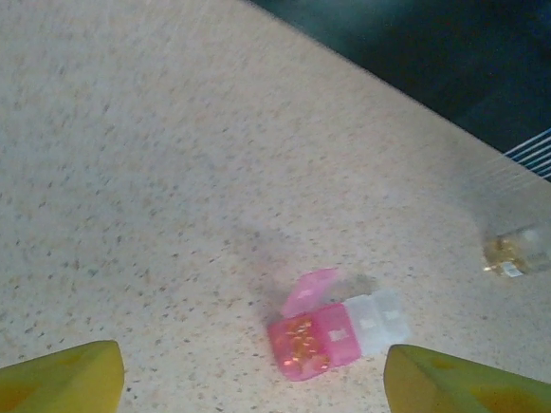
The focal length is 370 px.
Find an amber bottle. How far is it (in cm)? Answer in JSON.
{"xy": [513, 251], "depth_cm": 40.3}
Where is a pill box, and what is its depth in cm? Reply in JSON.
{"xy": [347, 332], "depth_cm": 25.1}
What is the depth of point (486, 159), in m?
0.534
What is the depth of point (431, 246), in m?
0.380
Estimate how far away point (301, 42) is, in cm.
40.9
